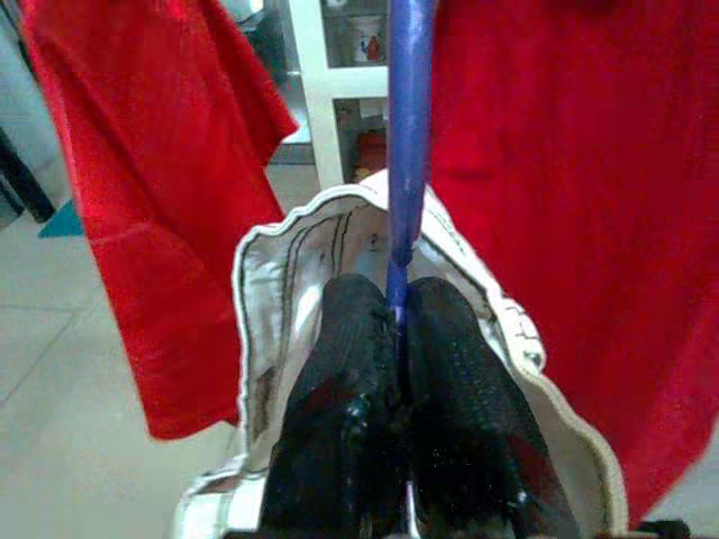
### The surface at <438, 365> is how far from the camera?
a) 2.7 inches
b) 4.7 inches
a

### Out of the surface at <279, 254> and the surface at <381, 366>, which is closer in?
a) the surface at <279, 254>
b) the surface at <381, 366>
b

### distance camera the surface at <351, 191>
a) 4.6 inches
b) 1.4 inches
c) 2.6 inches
a

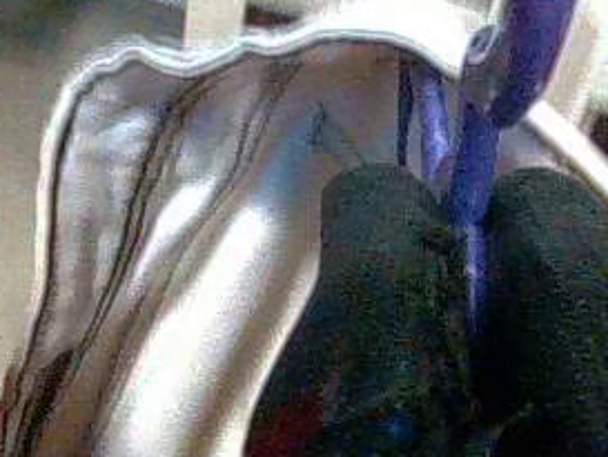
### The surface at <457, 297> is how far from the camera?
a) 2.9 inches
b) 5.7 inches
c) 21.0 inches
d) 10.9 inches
a

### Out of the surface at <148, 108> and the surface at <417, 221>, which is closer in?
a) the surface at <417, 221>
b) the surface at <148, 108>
a

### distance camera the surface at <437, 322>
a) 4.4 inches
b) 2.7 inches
b

